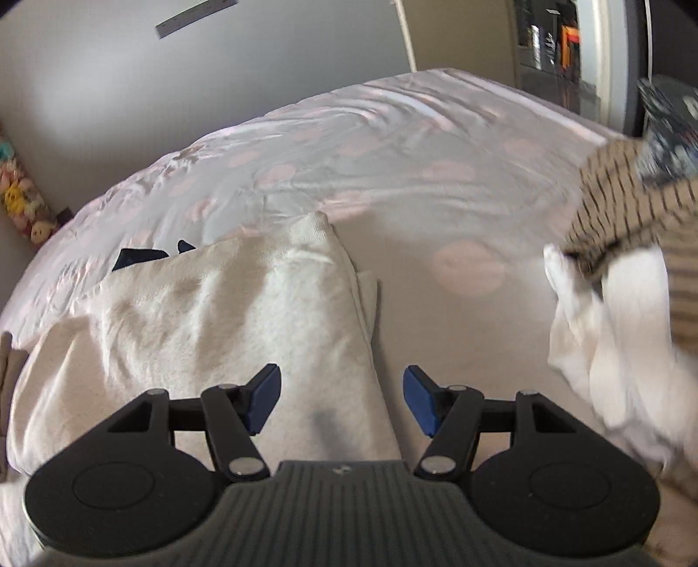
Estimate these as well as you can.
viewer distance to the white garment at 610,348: 0.161 m
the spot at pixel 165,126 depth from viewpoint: 1.418 m
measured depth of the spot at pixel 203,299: 0.312 m
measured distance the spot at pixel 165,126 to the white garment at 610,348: 1.955 m
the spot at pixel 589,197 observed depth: 0.212 m
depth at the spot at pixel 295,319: 0.267 m
